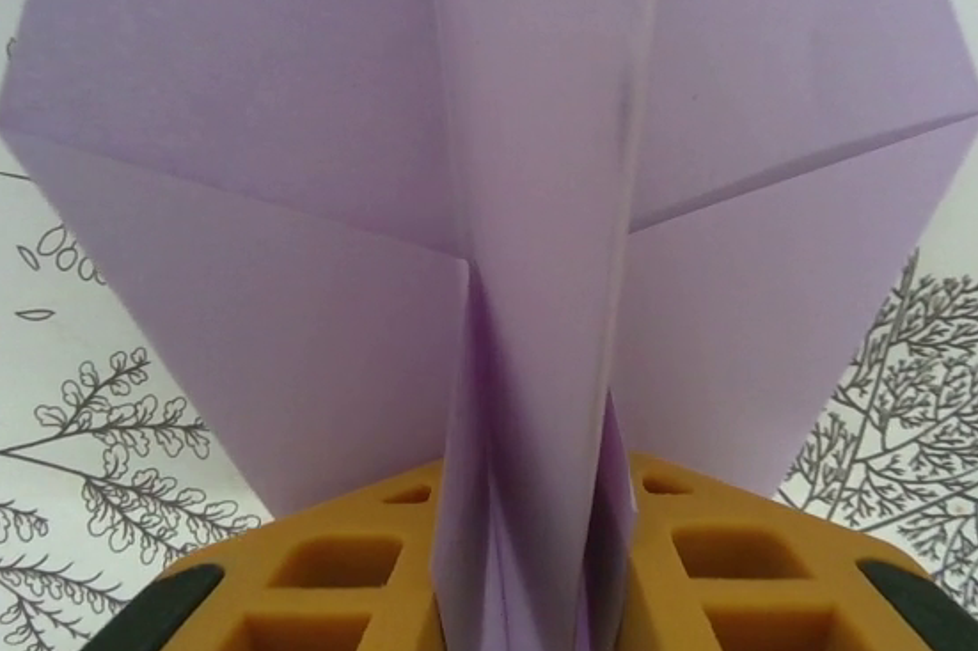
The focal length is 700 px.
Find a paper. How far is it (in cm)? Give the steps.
Position in the image: (366, 66)
Opposite edges: (73, 229), (920, 229)
Apparent size = 920 - 73 = 847 px
Actual size ~ 11.3 cm
Distance from the camera = focal length * actual size / apparent size = 700 * 11.3 / 847 = 9.3 cm
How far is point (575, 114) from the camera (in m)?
0.092
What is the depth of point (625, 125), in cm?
9.4
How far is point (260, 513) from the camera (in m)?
0.102
